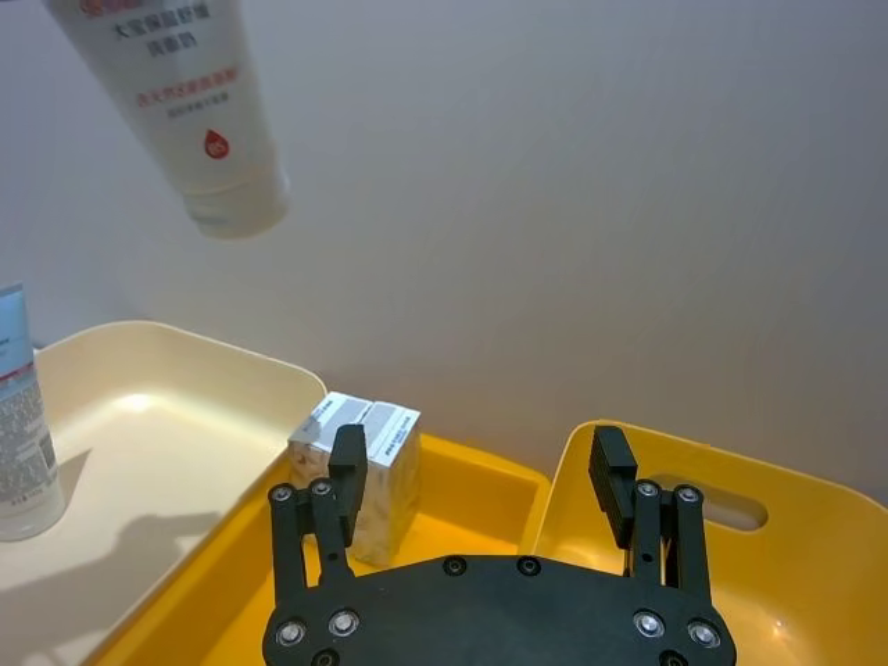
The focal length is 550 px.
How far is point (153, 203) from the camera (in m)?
0.449
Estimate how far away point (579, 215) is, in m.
0.331
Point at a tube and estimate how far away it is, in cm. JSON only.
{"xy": [171, 61], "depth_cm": 18.7}
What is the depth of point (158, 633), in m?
0.271
